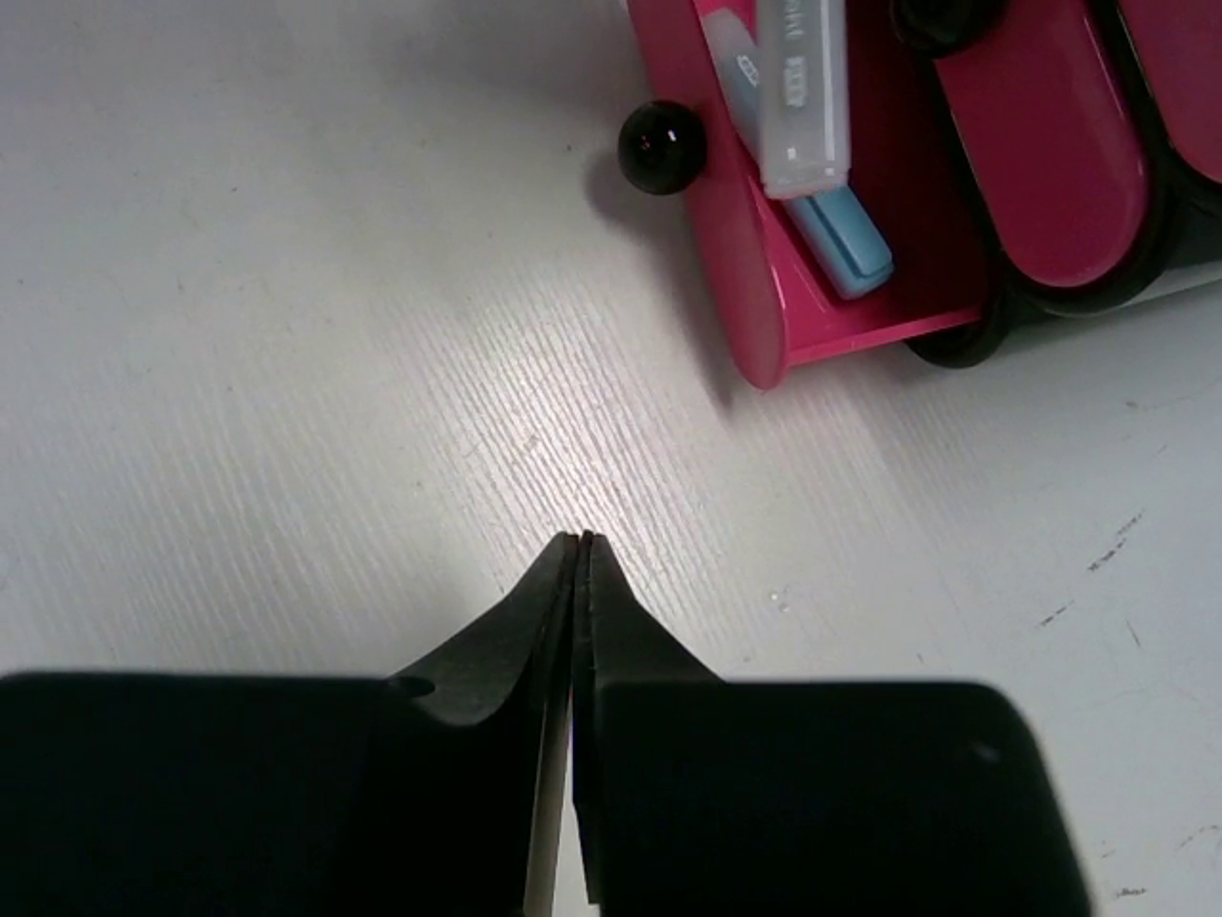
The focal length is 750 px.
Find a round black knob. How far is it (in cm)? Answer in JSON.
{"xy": [663, 148], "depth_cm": 24.6}
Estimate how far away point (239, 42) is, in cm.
26.1
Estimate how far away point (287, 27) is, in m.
0.266
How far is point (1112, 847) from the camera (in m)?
0.285
